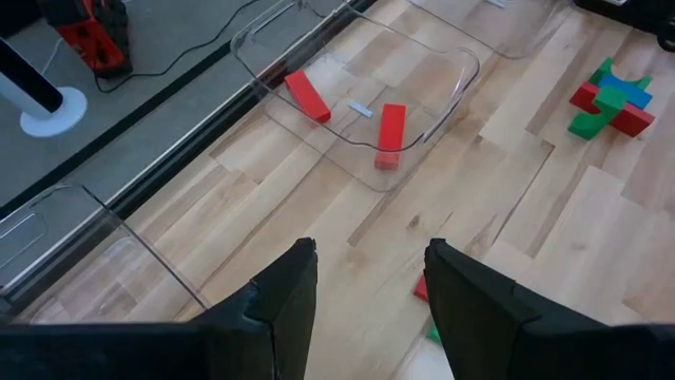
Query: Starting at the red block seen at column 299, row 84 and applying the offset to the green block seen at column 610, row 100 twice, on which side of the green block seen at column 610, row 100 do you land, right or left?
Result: right
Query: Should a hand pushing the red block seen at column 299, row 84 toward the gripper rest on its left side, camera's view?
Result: yes
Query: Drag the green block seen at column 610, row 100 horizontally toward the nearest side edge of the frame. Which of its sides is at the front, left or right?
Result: right
